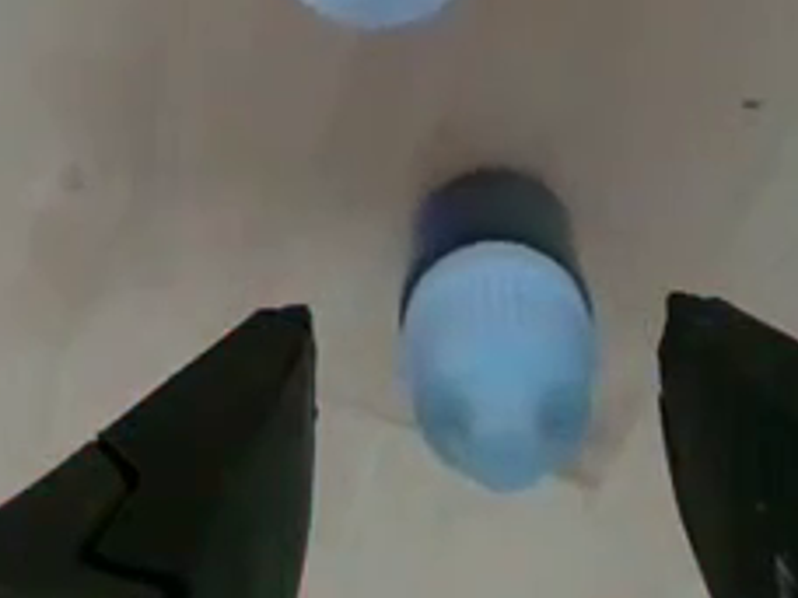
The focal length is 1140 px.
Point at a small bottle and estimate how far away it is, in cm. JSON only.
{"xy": [498, 326], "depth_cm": 10.4}
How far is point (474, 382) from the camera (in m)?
0.103
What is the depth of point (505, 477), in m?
0.105
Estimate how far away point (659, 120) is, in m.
0.130
